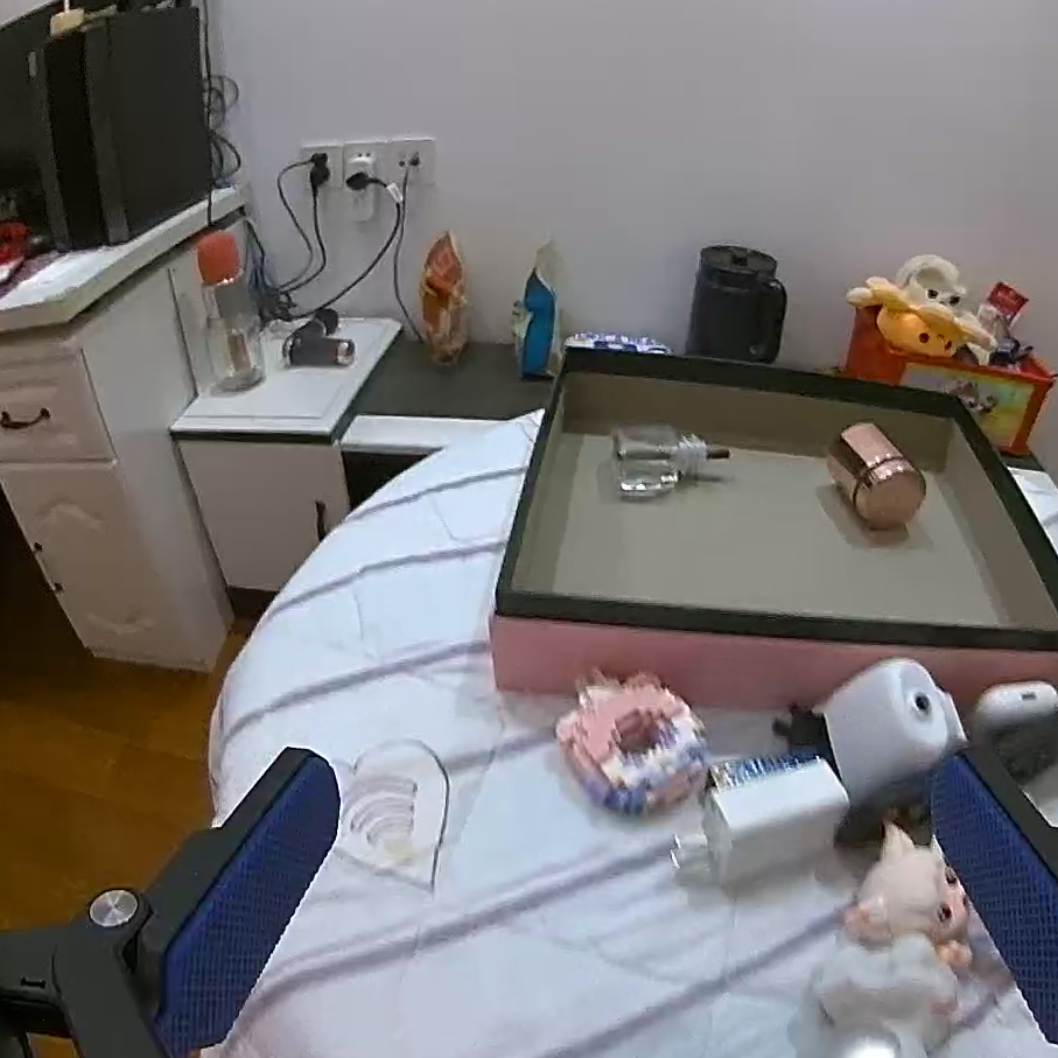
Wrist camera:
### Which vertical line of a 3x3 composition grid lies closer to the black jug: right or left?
right

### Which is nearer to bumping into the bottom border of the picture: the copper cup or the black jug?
the copper cup

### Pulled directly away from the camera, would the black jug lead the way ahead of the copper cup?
yes

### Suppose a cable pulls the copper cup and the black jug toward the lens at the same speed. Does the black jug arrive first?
no

